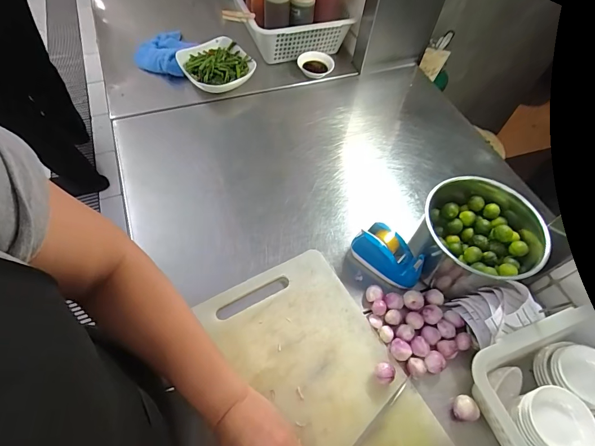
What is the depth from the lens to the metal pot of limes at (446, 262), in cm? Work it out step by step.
Edges: (408, 242), (551, 243)
Physical span parallel to the image plane ≈ 22.3 cm
Span in the image = √((551 − 408)² + (243 − 242)²) = 143 px
Focal length ≈ 350 px
Depth = focal length × physical span ÷ span in the image = 350 × 22.3 ÷ 143 = 54.6 cm
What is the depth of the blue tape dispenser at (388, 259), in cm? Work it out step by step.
Edges: (358, 234), (418, 281)
Physical span parallel to the image plane ≈ 12.2 cm
Span in the image = √((418 − 358)² + (281 − 234)²) = 76 px
Depth = focal length × physical span ÷ span in the image = 350 × 12.2 ÷ 76 = 56.2 cm
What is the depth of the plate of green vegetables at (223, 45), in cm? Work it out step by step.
Edges: (186, 77), (248, 55)
Physical span parallel to the image plane ≈ 14.6 cm
Span in the image = √((248 − 186)² + (77 − 55)²) = 66 px
Depth = focal length × physical span ÷ span in the image = 350 × 14.6 ÷ 66 = 77.4 cm
